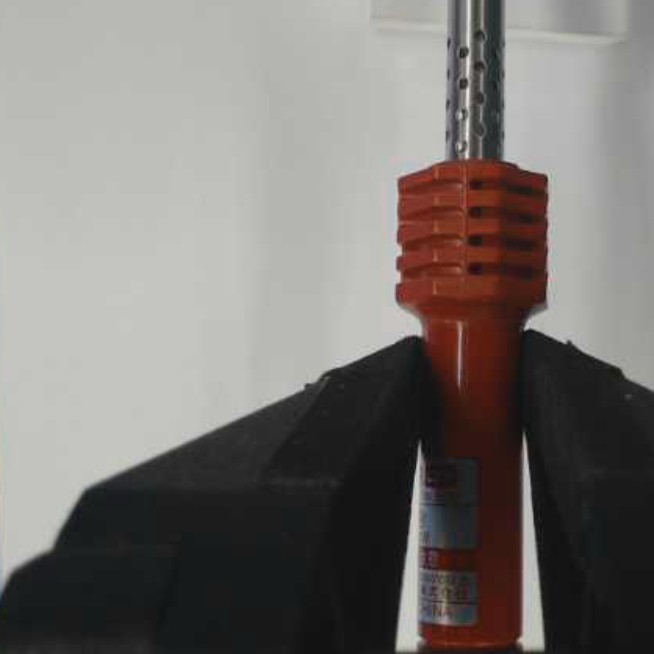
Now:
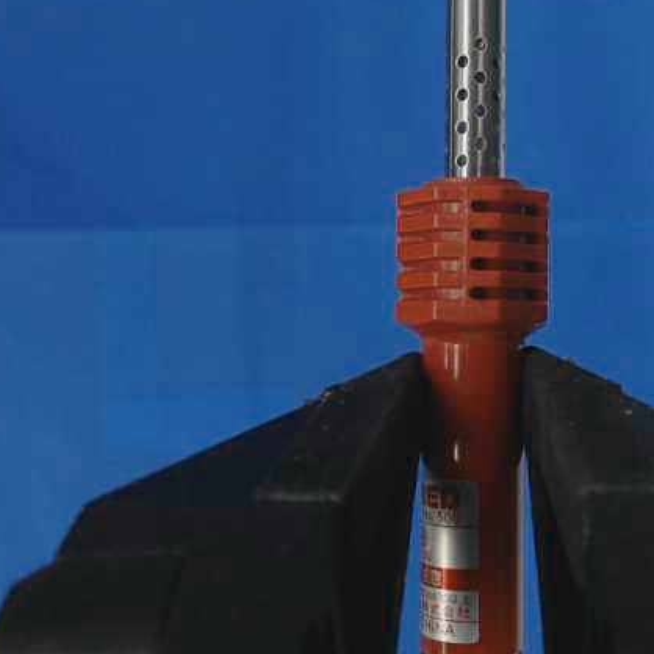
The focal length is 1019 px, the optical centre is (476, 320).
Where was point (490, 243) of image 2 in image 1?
moved
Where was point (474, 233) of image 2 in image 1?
moved
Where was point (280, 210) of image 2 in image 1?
out of view
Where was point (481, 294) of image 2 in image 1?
moved
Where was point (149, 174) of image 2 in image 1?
out of view
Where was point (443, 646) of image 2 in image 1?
moved
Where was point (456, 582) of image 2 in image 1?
moved
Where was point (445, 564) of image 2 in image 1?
moved
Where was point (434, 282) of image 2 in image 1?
moved
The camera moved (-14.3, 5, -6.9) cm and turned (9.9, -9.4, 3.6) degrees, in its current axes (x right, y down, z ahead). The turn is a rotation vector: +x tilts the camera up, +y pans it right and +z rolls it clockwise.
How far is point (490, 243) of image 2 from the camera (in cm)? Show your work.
In image 1: it moved, so can't triangulate
Depth ≈ 15.1 cm
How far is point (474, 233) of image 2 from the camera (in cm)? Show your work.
In image 1: it moved, so can't triangulate
Depth ≈ 15.3 cm
